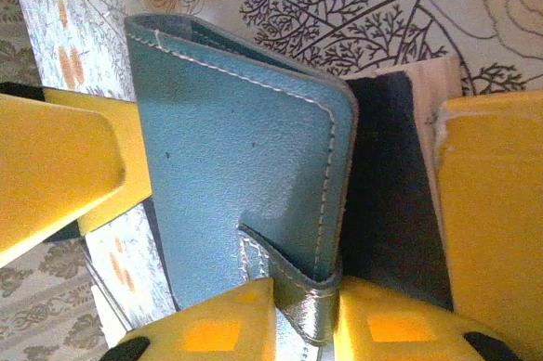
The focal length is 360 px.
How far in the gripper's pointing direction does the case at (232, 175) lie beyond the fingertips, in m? 0.007 m forward.
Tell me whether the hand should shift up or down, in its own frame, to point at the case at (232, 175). Up.
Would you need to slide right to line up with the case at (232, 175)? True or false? false
